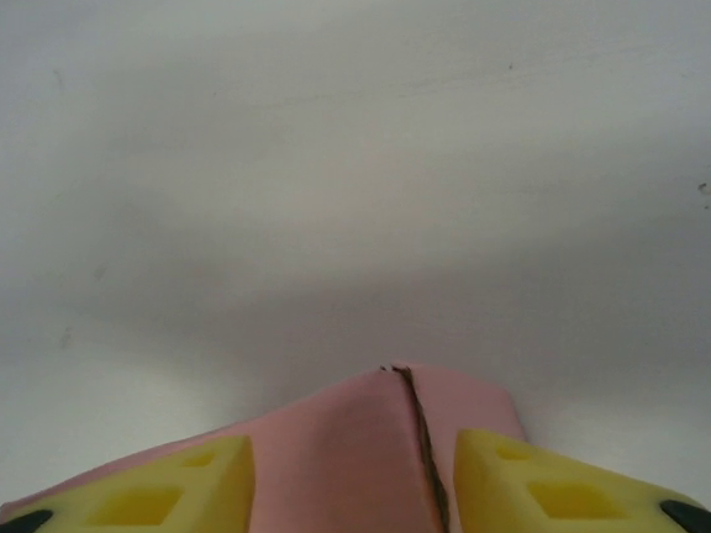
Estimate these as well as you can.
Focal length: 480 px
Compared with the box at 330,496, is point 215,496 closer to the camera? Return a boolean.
true

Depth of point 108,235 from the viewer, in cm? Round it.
I'd say 33 cm.

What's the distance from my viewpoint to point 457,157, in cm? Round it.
It's about 22 cm away.

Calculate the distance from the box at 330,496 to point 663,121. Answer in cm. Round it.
20 cm

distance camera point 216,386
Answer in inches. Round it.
Its depth is about 10 in.

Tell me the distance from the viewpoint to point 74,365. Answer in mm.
It's about 311 mm away.

